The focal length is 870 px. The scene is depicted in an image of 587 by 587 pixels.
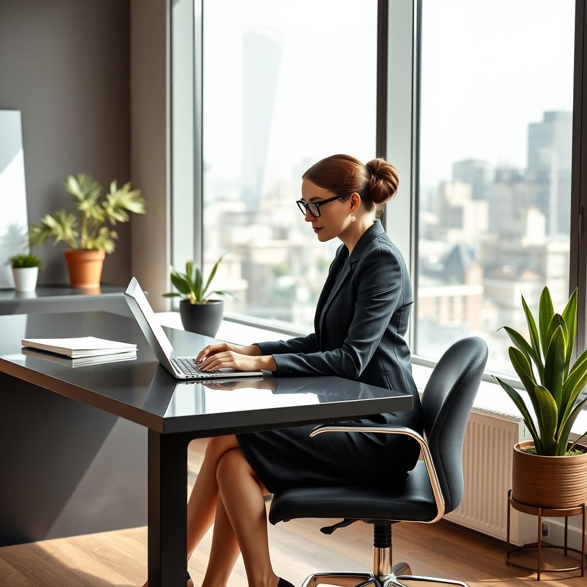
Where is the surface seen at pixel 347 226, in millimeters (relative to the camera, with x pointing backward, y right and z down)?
(-2609, 163, -203)

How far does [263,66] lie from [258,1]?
1.25 feet

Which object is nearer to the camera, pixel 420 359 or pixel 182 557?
pixel 182 557

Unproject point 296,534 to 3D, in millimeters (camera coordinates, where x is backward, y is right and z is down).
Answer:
(-3482, 10, 970)

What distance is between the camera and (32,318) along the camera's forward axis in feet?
11.3

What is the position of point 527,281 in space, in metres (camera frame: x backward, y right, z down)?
(-3.68, 0.99, -0.05)

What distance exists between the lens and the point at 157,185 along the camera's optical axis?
18.7 ft

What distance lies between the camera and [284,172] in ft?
16.8

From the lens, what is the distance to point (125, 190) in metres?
5.57

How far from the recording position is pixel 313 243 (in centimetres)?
495

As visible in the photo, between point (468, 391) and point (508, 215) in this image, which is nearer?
point (468, 391)

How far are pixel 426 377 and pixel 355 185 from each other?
1.47 meters

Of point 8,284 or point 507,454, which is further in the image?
point 8,284

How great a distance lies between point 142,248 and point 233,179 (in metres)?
0.89

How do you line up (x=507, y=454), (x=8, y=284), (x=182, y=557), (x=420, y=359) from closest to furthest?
1. (x=182, y=557)
2. (x=507, y=454)
3. (x=420, y=359)
4. (x=8, y=284)

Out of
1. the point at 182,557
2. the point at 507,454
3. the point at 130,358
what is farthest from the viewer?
the point at 507,454

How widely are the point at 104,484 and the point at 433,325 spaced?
5.54 ft

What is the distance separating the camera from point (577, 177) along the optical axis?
3.33 meters

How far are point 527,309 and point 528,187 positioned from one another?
0.87 m

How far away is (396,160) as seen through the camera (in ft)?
13.5

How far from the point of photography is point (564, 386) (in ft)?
9.68

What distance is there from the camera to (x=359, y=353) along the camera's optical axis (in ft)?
7.81

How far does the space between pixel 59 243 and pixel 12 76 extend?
108cm
